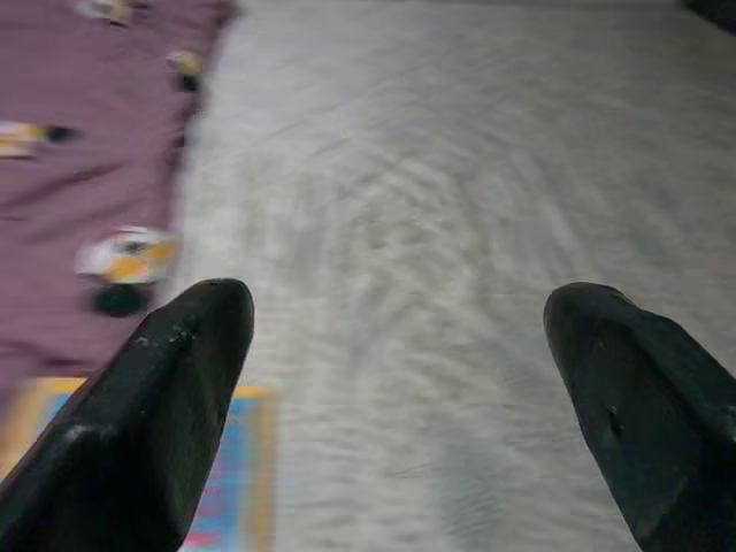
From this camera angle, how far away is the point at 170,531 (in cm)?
6.8

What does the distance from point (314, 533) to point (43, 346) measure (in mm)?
270

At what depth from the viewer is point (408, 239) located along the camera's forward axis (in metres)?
0.568

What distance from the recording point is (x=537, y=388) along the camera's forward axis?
1.427ft

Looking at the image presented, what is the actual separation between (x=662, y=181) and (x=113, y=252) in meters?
0.745

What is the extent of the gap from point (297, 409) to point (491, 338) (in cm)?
20.4

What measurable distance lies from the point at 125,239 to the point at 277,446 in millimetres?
296

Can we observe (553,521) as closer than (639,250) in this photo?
Yes

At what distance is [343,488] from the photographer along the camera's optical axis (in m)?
0.368

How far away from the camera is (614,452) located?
0.250 feet

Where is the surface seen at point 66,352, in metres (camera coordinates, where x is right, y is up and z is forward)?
(-0.256, -0.063, 0.391)

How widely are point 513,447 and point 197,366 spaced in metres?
0.378

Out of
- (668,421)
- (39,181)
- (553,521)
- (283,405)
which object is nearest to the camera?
(668,421)

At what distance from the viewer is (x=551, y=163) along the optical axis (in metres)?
0.702

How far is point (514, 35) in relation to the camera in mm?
1047

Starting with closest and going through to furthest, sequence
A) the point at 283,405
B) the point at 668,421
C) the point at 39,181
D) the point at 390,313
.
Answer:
1. the point at 668,421
2. the point at 283,405
3. the point at 390,313
4. the point at 39,181

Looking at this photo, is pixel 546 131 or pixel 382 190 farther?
pixel 546 131

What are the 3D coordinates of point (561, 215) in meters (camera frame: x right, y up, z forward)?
(0.252, 0.082, 0.616)

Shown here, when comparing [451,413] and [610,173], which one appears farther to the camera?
[610,173]

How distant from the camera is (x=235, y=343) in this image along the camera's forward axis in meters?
0.095

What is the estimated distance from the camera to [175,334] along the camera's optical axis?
7.2 centimetres

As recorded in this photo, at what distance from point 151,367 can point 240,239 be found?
509 millimetres

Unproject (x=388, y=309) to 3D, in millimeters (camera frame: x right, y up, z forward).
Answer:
(18, -34, 491)
